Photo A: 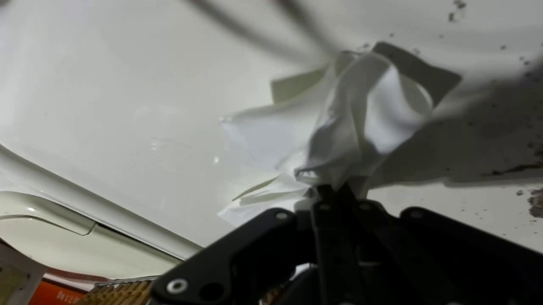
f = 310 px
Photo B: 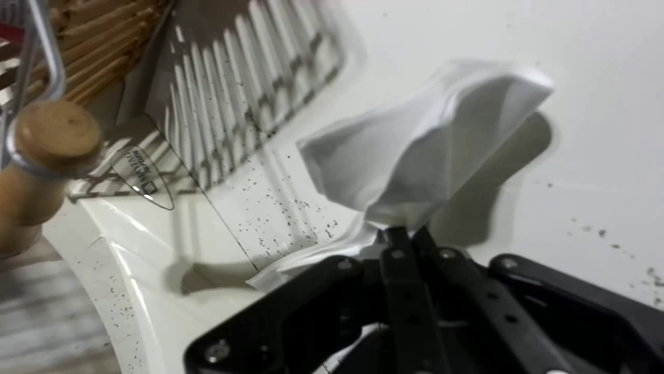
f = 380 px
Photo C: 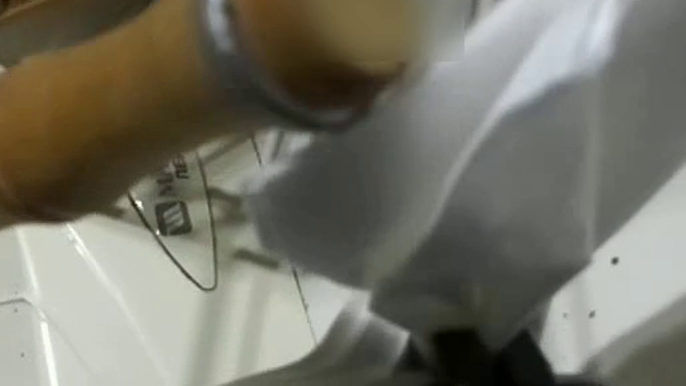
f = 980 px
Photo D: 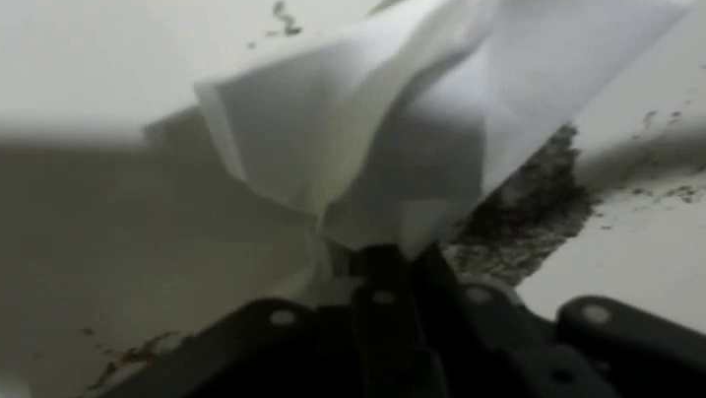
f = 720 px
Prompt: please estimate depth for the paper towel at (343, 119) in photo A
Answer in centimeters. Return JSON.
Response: {"estimate_cm": 13}

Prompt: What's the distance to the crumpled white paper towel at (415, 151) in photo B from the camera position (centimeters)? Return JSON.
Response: {"estimate_cm": 13}

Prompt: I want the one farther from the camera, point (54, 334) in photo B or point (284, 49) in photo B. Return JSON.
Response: {"estimate": "point (54, 334) in photo B"}

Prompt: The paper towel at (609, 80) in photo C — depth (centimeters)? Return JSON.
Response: {"estimate_cm": 13}

